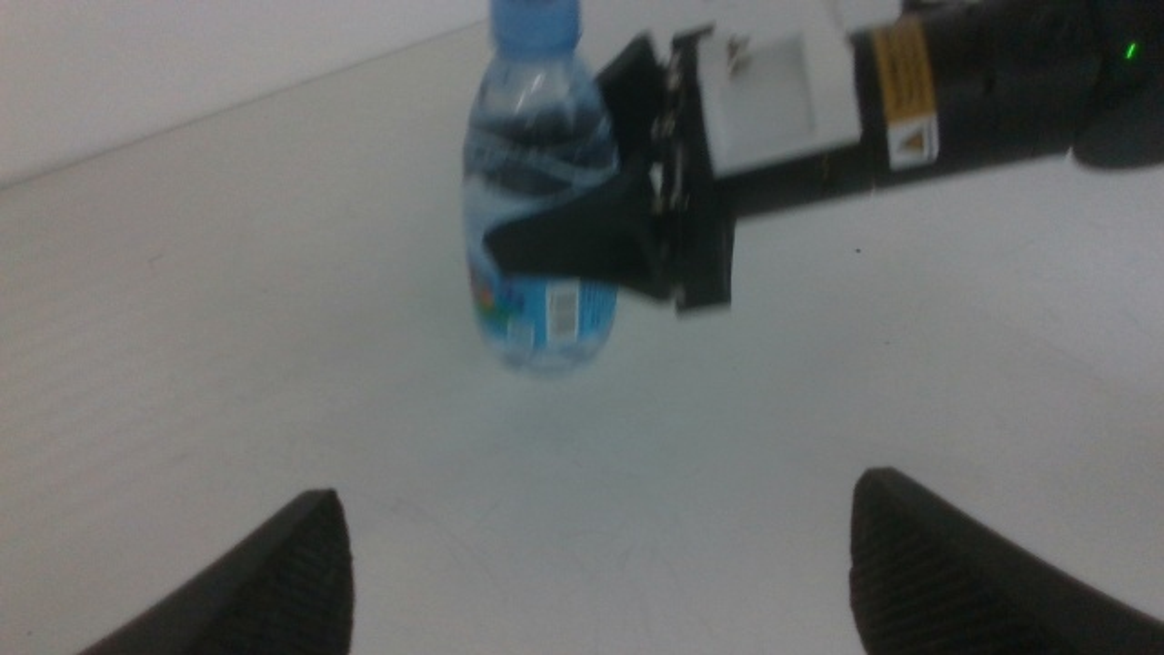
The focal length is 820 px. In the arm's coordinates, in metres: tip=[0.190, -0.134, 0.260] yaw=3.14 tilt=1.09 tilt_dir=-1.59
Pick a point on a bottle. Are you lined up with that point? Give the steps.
Bottle: pixel (542, 201)
Spot straight below the gripper: below the image
Error right in the image ≈ -0.014 m
Error up in the image ≈ 0.170 m
Image right, in the arm's axes = (cos(yaw), sin(yaw)) = (cos(3.14), sin(3.14)) = (-1.000, 0.002)
Image up, in the arm's axes = (-sin(yaw), cos(yaw)) = (-0.002, -1.000)
Move = error right × image right + error up × image up = -0.014 × (-1.000, 0.002) + 0.170 × (-0.002, -1.000) = (0.014, -0.170) m
Goal = tip + move = (0.190, -0.134) + (0.014, -0.170) = (0.204, -0.304) m
Distance to move = √(0.014² + (-0.170)²) = 0.171 m
Lined up (within 0.02 m)? 0.171 ≥ 0.02, so no
